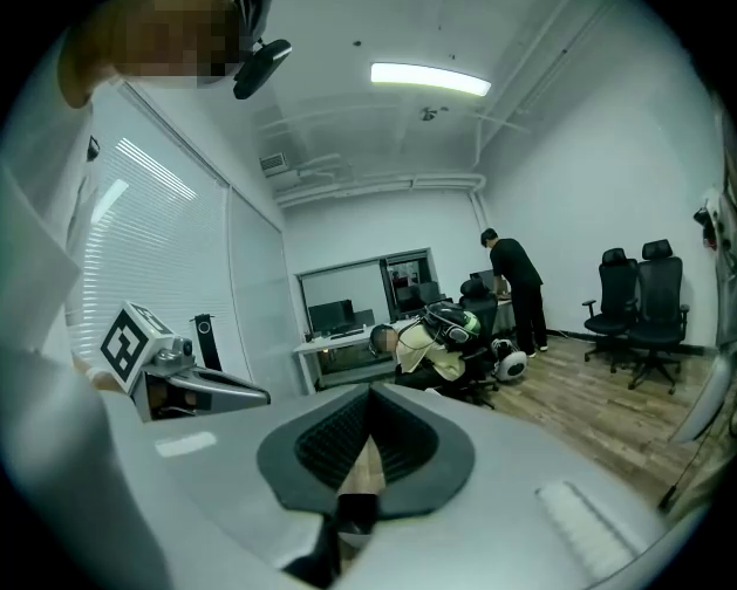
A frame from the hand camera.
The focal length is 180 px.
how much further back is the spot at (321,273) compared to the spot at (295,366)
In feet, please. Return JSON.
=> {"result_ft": 2.6}
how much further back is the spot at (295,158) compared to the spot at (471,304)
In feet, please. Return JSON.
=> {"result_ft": 2.8}
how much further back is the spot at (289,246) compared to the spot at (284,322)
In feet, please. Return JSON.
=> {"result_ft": 2.1}
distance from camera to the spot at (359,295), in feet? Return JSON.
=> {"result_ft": 9.1}
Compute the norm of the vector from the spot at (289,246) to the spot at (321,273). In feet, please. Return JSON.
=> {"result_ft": 2.2}
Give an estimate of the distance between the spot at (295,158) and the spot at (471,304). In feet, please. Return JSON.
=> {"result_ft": 10.5}
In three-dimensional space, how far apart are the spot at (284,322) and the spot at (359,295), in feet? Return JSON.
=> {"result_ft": 4.0}
